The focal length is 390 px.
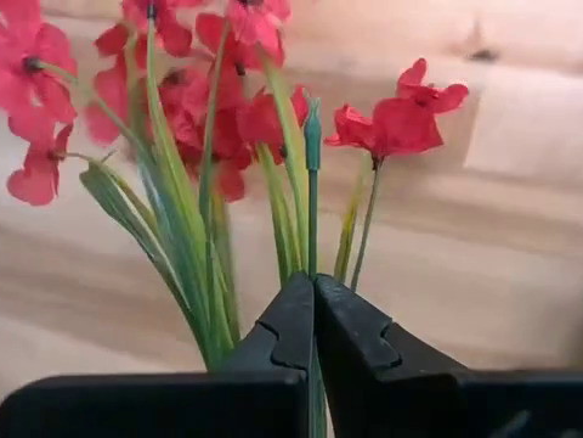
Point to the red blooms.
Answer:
(201, 110)

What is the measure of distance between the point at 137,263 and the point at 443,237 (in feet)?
0.509

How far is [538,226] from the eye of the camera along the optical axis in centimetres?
17.0

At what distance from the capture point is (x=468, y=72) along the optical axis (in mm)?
171

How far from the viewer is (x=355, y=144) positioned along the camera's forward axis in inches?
7.09

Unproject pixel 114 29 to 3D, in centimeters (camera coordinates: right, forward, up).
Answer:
(-9.3, 20.2, 9.9)

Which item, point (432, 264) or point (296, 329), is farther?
point (432, 264)

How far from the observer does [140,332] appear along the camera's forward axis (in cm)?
21.2

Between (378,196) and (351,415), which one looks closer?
(351,415)

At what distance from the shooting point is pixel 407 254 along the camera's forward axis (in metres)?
0.182

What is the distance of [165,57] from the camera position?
0.192 m

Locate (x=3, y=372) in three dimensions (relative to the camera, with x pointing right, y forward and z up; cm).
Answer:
(-17.6, 23.3, -9.4)

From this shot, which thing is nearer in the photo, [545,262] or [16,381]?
[545,262]

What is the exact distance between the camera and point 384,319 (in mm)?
77

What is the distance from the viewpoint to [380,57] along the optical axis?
17.8 centimetres

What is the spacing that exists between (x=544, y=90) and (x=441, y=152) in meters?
0.047

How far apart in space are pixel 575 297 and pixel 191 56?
0.669 feet

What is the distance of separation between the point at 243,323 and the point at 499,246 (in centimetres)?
12.5
